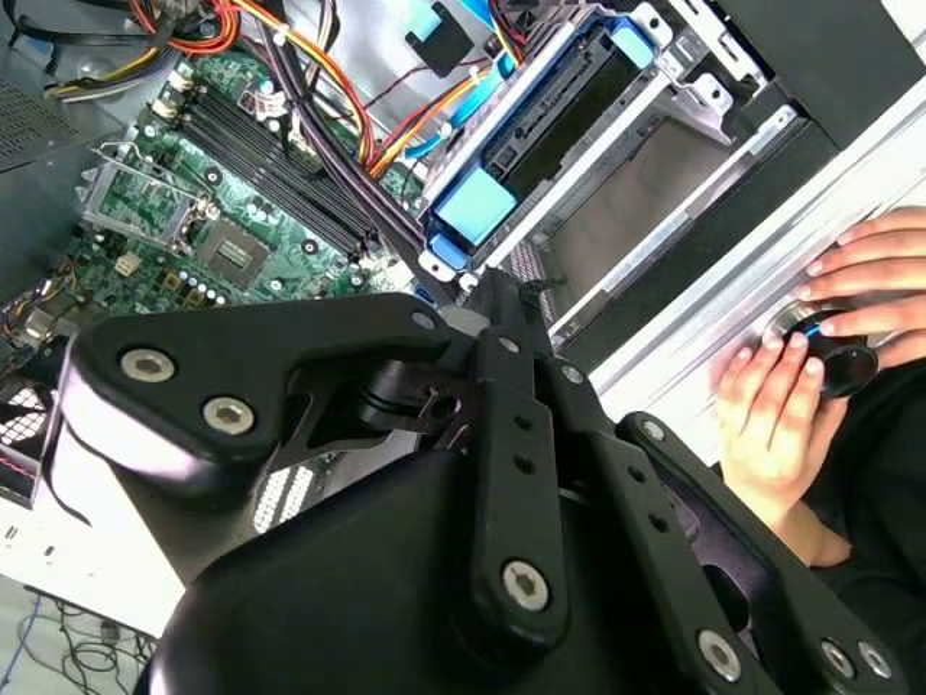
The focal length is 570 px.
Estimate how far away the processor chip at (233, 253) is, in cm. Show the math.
Real size ≈ 4.1 cm
Edges: (207, 235), (259, 271)
Size in the image = √((259 - 207)² + (271 - 235)²) = 63 px
Depth = focal length × real size / size in the image = 570 × 4.1 / 63 = 37.1 cm
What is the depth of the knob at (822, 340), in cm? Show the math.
Real size ≈ 7.6 cm
Edges: (789, 305), (865, 384)
Size in the image = √((865 - 789)² + (384 - 305)²) = 110 px
Depth = focal length × real size / size in the image = 570 × 7.6 / 110 = 39.4 cm
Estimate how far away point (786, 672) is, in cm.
8.2
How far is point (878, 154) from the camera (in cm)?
37.9
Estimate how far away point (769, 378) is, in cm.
42.5
